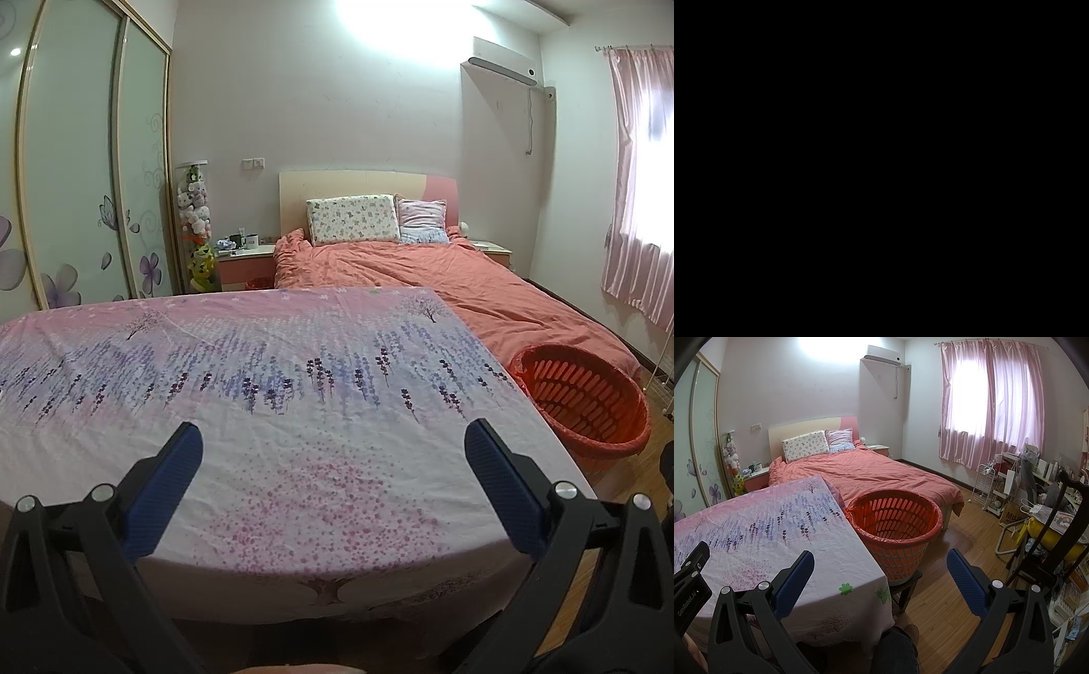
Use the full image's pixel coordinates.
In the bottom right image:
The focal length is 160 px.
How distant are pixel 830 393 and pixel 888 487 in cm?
206.7

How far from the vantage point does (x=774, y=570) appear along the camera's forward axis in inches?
9.51

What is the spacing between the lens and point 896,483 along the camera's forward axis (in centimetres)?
126.4

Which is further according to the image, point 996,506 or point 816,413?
point 816,413

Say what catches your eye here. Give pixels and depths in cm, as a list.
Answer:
- orange basket (894, 534): 64.3 cm
- bed (871, 472): 152.6 cm
- low dark stool (905, 586): 50.9 cm
- wooden floor (947, 599): 85.2 cm
- cluttered rack (996, 485): 163.7 cm

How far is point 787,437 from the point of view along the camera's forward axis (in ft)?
6.217

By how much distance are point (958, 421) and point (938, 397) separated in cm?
64.5

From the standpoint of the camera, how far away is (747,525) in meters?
0.347

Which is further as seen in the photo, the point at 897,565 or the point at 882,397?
the point at 882,397

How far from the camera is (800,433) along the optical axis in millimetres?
1985

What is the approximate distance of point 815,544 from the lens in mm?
314

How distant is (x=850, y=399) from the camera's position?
2257mm

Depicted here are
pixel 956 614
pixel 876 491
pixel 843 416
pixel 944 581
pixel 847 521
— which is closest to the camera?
pixel 847 521

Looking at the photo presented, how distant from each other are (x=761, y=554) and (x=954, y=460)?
2.735 metres

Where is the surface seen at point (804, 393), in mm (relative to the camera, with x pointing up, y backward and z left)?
(1737, -1786, 1181)

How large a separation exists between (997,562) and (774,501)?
1.604 metres

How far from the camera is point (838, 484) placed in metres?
1.221

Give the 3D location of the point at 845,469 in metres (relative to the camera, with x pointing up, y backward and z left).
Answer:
(0.391, -1.628, 0.379)
